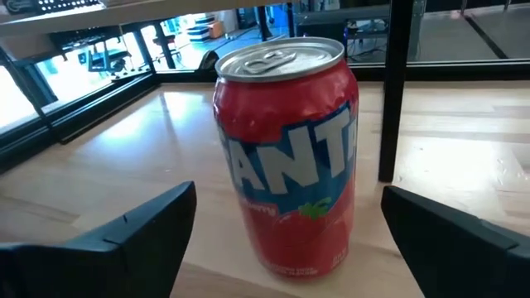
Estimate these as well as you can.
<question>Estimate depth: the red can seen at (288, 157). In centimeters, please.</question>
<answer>approx. 10.9 centimetres</answer>
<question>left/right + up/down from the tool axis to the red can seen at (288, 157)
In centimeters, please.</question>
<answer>left: 0.3 centimetres / up: 1.4 centimetres</answer>
